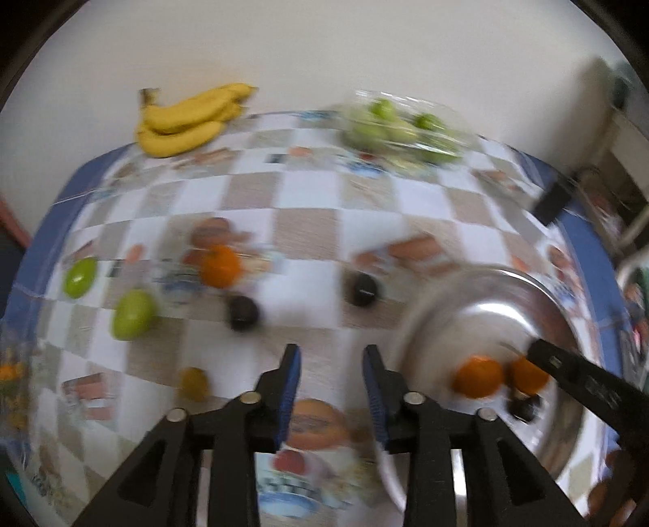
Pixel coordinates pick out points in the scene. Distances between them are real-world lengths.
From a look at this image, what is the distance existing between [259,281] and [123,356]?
0.526ft

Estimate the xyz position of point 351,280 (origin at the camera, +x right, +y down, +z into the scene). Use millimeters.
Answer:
(20, -4, 214)

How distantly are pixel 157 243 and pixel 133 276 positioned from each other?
47 mm

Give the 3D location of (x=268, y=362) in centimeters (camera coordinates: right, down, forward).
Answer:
(-4.7, 5.9, 18.2)

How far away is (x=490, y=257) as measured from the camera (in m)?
0.232

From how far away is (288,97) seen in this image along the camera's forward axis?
0.345 m

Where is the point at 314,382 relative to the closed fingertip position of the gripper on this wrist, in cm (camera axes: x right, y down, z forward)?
(-1.1, 3.8, 4.6)

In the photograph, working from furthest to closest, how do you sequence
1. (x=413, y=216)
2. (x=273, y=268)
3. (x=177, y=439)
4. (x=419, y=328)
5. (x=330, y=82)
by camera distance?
(x=330, y=82), (x=413, y=216), (x=273, y=268), (x=419, y=328), (x=177, y=439)

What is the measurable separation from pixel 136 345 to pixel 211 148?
11.75 inches

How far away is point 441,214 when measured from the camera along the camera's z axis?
0.255 m

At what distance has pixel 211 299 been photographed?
8.03 inches

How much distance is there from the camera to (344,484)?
139mm

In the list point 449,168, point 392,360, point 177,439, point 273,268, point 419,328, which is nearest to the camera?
point 177,439

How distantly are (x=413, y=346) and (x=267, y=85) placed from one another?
0.451m

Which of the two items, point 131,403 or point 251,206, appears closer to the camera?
point 131,403

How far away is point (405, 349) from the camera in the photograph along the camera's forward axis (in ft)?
0.531

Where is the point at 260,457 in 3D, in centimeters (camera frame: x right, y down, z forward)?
(-5.0, 12.6, 14.6)

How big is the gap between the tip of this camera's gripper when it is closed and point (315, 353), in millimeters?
60

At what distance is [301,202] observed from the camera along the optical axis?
0.253 m

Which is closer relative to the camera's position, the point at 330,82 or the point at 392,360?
the point at 392,360

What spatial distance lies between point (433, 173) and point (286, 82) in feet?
0.956

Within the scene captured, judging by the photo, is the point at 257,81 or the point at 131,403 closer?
the point at 131,403

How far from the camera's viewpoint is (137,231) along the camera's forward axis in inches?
9.36

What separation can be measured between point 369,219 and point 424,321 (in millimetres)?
121

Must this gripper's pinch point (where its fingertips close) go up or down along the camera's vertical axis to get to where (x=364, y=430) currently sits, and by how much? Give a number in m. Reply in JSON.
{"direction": "down", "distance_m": 0.072}

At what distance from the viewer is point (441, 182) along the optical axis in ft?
0.921

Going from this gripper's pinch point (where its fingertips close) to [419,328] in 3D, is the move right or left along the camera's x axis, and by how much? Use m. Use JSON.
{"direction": "right", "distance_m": 0.067}
